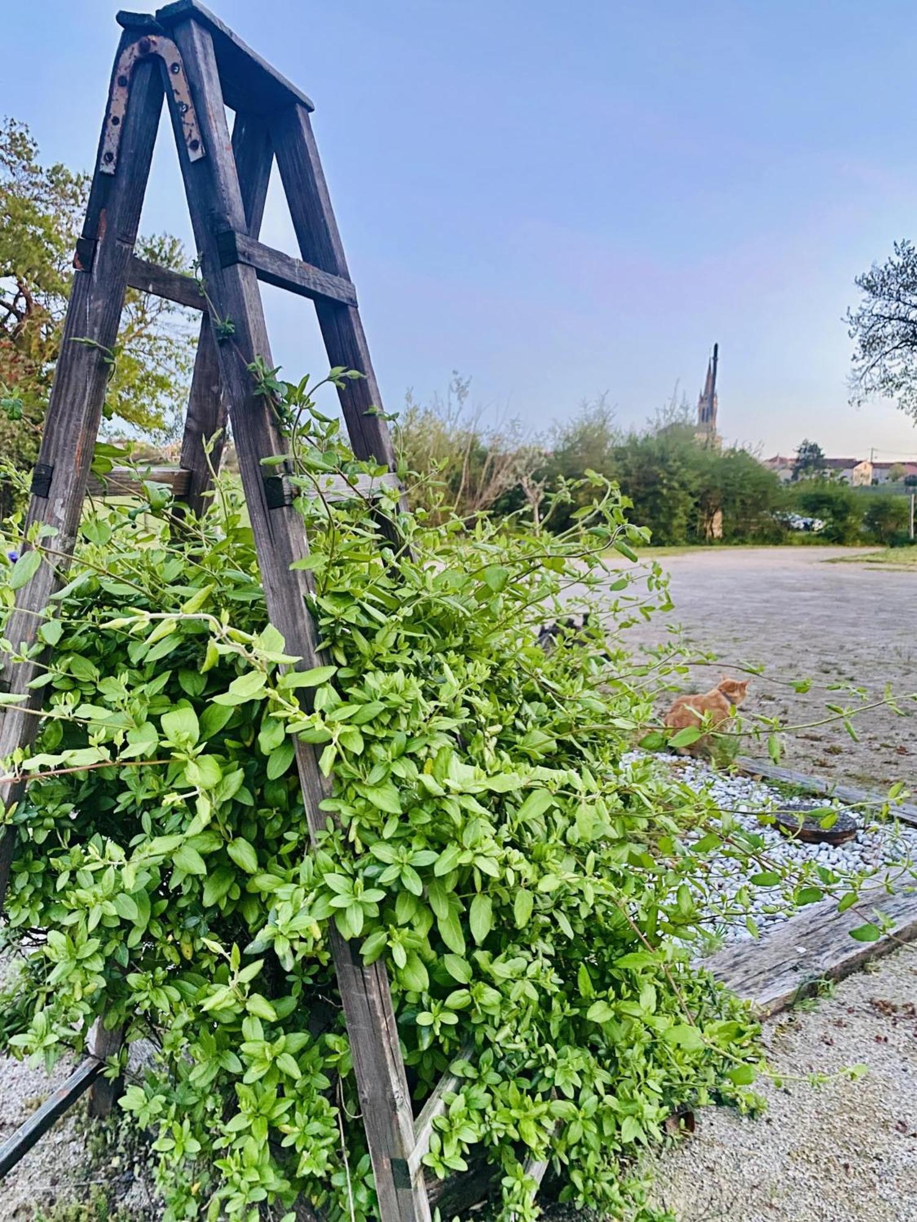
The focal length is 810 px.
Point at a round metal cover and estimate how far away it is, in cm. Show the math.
Pixel: (813, 823)
Edge pixels: (774, 819), (858, 830)
Size in the image = √((858 − 774)² + (830 − 819)²) = 85 px
Physical size ≈ 38.0 cm
Distance = focal length × physical size ÷ size in the image = 810 × 38.0 ÷ 85 = 362.1 cm
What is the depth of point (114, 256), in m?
1.662
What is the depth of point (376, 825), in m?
1.443
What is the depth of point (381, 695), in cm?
147.3
